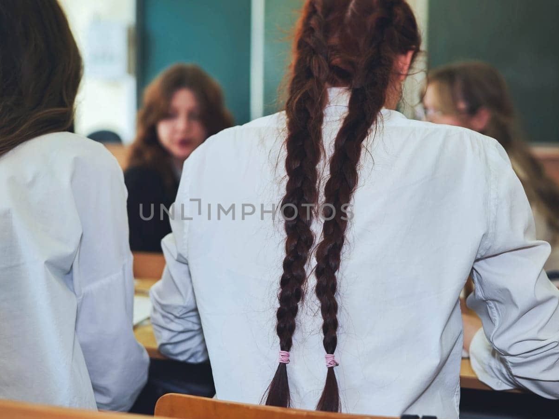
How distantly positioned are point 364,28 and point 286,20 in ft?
13.2

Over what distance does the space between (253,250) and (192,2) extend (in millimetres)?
4544

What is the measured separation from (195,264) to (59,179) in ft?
0.87

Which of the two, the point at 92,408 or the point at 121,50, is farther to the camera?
the point at 121,50

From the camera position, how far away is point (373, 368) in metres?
0.91

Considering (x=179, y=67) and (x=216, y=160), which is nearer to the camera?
(x=216, y=160)

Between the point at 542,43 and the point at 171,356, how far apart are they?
3.97 metres

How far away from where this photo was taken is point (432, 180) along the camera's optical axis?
36.0 inches

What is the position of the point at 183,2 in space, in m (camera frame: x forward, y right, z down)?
(5.12, -0.80, -1.72)

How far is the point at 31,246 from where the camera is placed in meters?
0.95

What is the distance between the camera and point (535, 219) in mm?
1927

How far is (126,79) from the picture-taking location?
5.30 metres

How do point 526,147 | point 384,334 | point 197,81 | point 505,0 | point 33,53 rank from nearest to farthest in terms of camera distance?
point 384,334
point 33,53
point 526,147
point 197,81
point 505,0

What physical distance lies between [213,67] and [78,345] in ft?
14.1

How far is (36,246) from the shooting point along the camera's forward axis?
3.12 ft

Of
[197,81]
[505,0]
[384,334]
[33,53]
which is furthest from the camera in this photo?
[505,0]

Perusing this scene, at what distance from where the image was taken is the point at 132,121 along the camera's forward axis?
5.37m

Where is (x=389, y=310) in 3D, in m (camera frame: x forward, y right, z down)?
(0.91, 0.16, 0.15)

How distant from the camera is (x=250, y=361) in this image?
0.97 metres

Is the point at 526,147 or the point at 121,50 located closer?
the point at 526,147

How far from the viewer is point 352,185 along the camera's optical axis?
92cm

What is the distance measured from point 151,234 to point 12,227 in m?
1.24

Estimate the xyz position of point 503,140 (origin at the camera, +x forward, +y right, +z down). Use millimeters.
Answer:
(1970, 695, -215)
